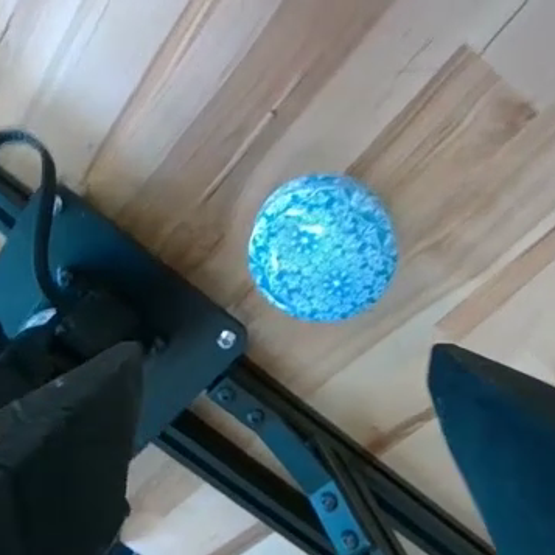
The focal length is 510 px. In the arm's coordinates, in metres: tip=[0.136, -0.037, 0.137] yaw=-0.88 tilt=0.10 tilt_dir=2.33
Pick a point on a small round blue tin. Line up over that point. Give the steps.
Small round blue tin: pixel (322, 247)
Going straight down, the gripper lands at: (289, 238)
Error right in the image ≈ 0.014 m
Error up in the image ≈ -0.004 m
Image right, in the arm's axes = (cos(yaw), sin(yaw)) = (cos(-0.88), sin(-0.88)) = (0.637, -0.771)
Image up, in the arm's axes = (-sin(yaw), cos(yaw)) = (0.771, 0.637)
Move = error right * image right + error up * image up = 0.014 * (0.637, -0.771) + (-0.004) * (0.771, 0.637) = (0.006, -0.013) m
Target = tip + move = (0.136, -0.037) + (0.006, -0.013) = (0.142, -0.050) m
Length of the move = sqrt(0.006^2 + (-0.013)^2) = 0.014 m
Lined up to begin with (within 0.02 m)? 0.014 < 0.02, so yes
